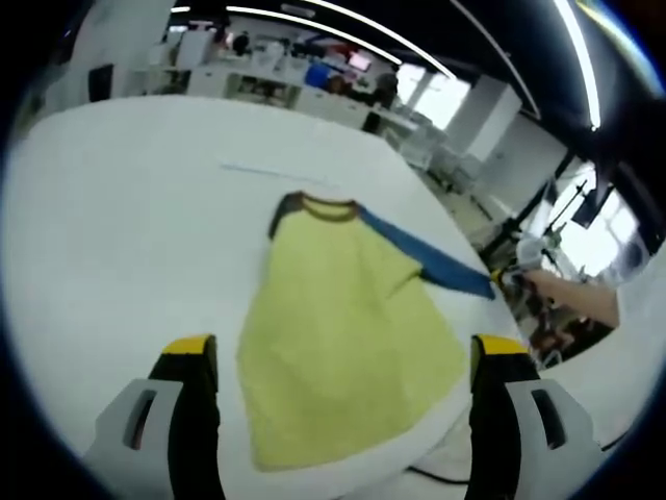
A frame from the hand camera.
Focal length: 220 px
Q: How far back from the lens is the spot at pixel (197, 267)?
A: 0.245 meters.
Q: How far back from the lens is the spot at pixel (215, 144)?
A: 0.454 meters.
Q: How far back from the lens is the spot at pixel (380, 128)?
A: 2.943 meters.
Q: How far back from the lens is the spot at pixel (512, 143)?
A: 3.348 meters.
